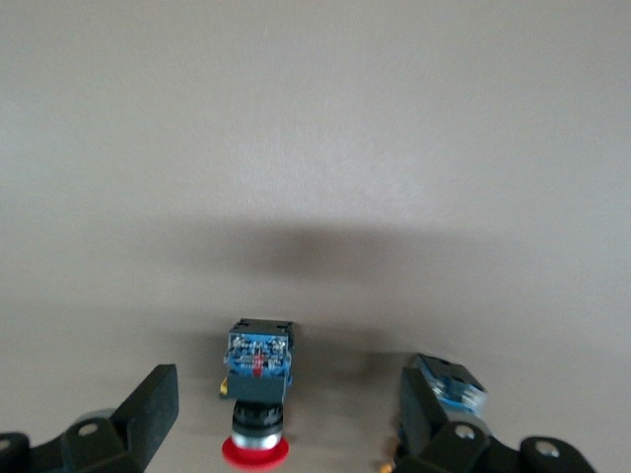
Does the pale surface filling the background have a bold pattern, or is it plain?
Plain, with soft shadows

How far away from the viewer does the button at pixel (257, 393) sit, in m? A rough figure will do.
Around 0.21 m.

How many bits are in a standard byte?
Eight

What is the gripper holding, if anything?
The gripper isn't holding anything.

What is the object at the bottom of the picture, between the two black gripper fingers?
A red push button switch

